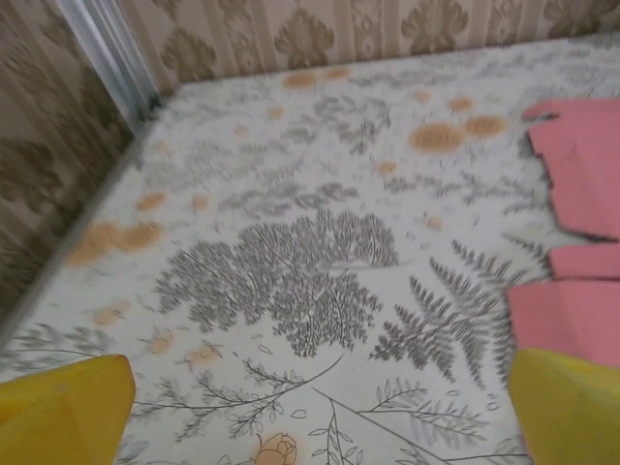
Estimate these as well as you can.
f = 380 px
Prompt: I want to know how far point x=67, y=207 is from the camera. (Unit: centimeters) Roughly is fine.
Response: 38 cm

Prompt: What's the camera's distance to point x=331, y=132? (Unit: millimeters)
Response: 334 mm

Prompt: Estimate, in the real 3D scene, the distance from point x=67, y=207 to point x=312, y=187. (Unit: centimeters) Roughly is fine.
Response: 26 cm

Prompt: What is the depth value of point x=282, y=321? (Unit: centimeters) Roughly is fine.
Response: 21 cm

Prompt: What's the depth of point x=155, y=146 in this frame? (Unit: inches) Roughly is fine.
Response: 14 in

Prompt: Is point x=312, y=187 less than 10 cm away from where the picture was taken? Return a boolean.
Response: false

